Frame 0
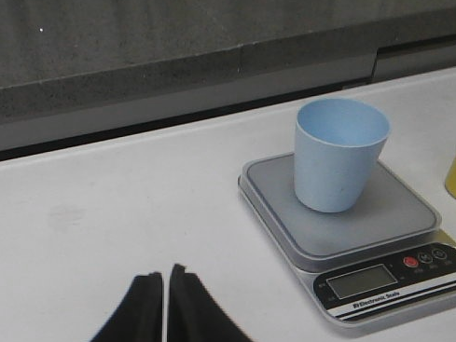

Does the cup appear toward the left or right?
right
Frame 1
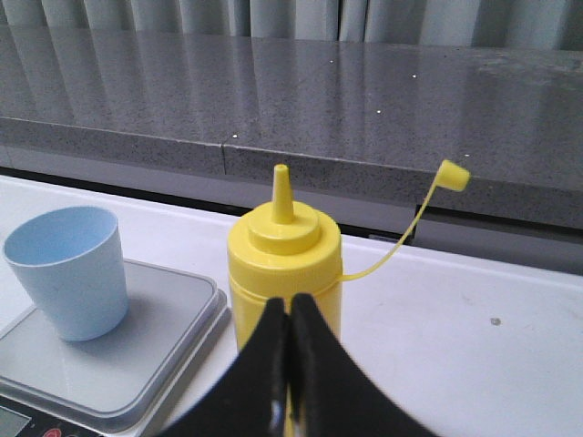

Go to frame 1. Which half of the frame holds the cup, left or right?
left
